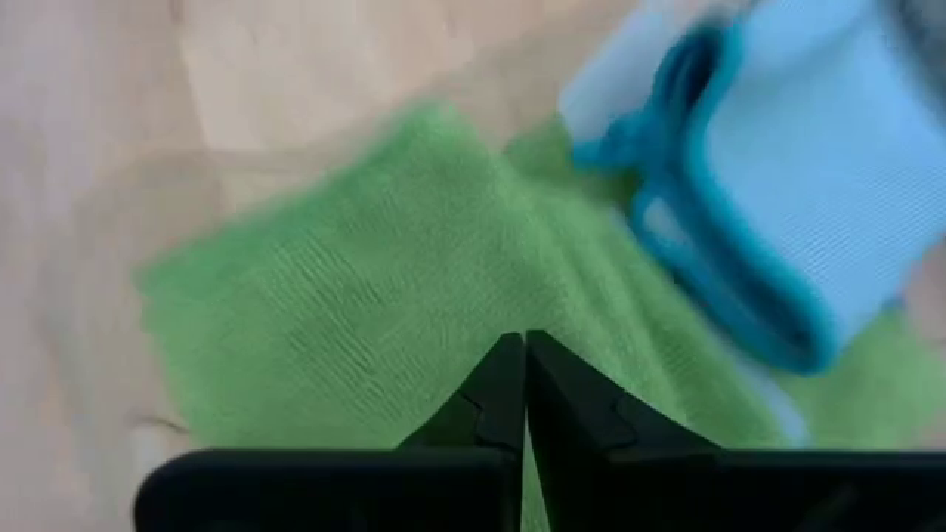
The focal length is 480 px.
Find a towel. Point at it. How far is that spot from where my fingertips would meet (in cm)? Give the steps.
Where the fingertips would meet: pixel (521, 350), depth ~ 10.9 cm
Towel: pixel (784, 138), depth ~ 12.6 cm
Forward = object depth - fingertip depth = 12.6 - 10.9 = 1.7 cm
Right of the fingertips ~ 7.2 cm
Down from the fingertips ~ -5.3 cm
Straight-line distance = sqrt(forward**2 + right**2 + down**2) = sqrt(1.7**2 + 7.2**2 + (-5.3)**2) = 9.1 cm
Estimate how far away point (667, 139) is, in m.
0.132
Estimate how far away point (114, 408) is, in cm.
19.7
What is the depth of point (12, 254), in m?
0.216
